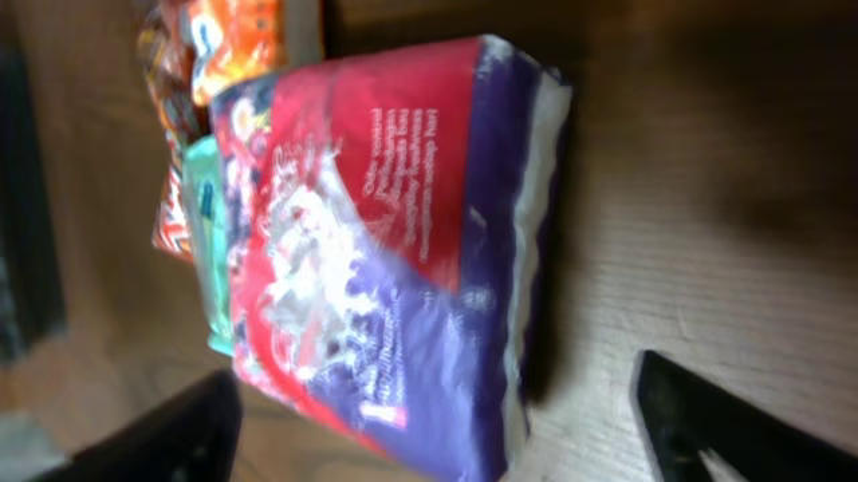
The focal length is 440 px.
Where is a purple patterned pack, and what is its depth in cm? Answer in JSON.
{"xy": [392, 146], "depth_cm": 10.5}
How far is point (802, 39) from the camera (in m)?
0.10
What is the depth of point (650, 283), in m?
0.13
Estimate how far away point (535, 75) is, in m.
0.11
